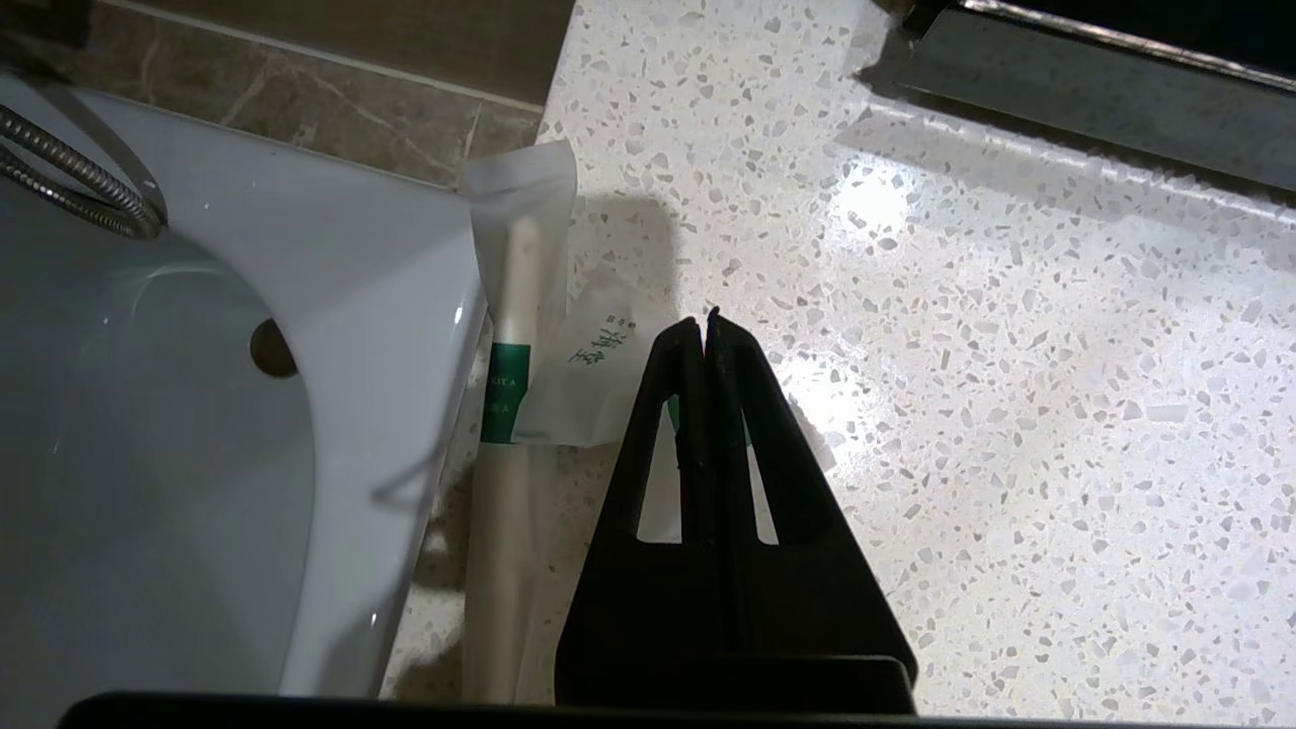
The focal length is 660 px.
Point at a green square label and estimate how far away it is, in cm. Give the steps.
Location: (510, 385)
Edges: (500, 443), (511, 343)
Apparent span = sqrt((511 - 500)^2 + (443 - 343)^2) = 101 px
Physical span ≈ 2.8 cm
Distance = focal length * physical span / apparent span = 660 * 2.8 / 101 = 18.3 cm
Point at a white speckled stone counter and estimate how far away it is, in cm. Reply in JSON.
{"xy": [1014, 404], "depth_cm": 20.0}
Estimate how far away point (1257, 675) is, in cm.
19.6
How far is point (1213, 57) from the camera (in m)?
0.14
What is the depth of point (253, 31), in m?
0.48
